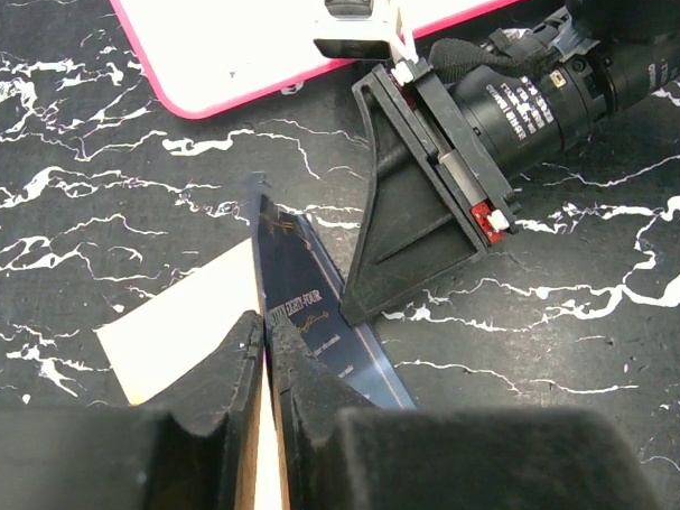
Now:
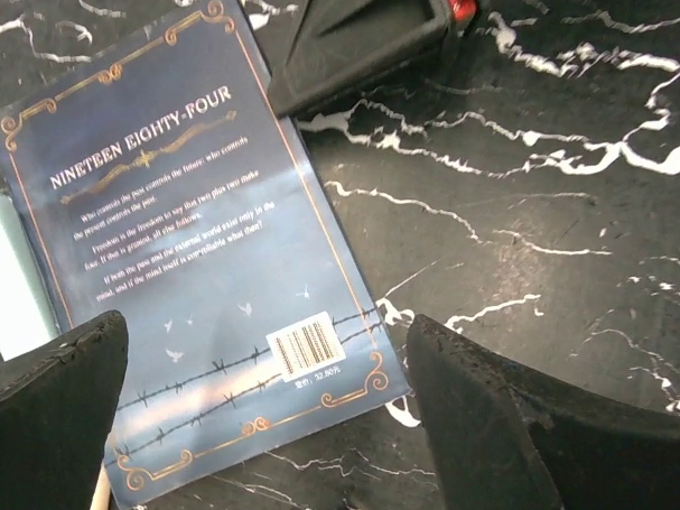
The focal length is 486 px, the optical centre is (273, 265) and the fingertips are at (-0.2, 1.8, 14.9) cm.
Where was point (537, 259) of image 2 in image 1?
[574, 401]
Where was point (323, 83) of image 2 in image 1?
[388, 300]
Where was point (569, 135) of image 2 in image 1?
[575, 285]
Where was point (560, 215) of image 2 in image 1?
[585, 358]
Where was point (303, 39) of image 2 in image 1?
[365, 266]
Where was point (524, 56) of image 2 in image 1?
[520, 221]
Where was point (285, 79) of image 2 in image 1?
[354, 298]
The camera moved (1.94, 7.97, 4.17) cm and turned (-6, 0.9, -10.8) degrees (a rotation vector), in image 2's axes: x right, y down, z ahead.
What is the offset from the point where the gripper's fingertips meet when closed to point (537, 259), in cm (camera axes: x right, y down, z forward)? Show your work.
Same point in image 1: (574, 401)
Lens distortion: small
Without the rotation = (574, 401) rotated by (6, -0.9, 10.8) degrees = (530, 398)
Parallax in y = 398 - 259 = 139 px
Pixels from centre = 398 - 265 = 133 px
Depth = (focal length * move down - pixels from centre * move ahead) / parallax = (486 * 7.97 - 133 * 4.17) / 139 = (3873.42 - 554.61) / 139 = 3318.81 / 139 = 23.9 cm
Right of the camera = (x - centre x) * depth / focal length = (537 - 273) * 23.9 / 486 = 13.0 cm
Down from the camera = (y - centre y) * depth / focal length = (259 - 265) * 23.9 / 486 = -0.3 cm
Offset = (right, down, depth) - fingertips = (13.0, -0.3, 23.9) - (-0.2, 1.8, 14.9) = (13.2, -2.1, 9.0) cm
Between the fingers? no
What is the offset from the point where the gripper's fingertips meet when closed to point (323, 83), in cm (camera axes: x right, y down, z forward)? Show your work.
Same point in image 1: (388, 300)
Lens distortion: small
Without the rotation = (388, 300) rotated by (6, -0.9, 10.8) degrees = (376, 269)
Parallax in y = 269 - 83 = 186 px
Pixels from centre = 269 - 265 = 4 px
Depth = (focal length * move down - pixels from centre * move ahead) / parallax = (486 * 7.97 - 4 * 4.17) / 186 = (3873.42 - 16.68) / 186 = 3856.74 / 186 = 20.7 cm
Right of the camera = (x - centre x) * depth / focal length = (323 - 273) * 20.7 / 486 = 2.1 cm
Down from the camera = (y - centre y) * depth / focal length = (83 - 265) * 20.7 / 486 = -7.8 cm
Offset = (right, down, depth) - fingertips = (2.1, -7.8, 20.7) - (-0.2, 1.8, 14.9) = (2.3, -9.6, 5.8) cm
Between the fingers? no
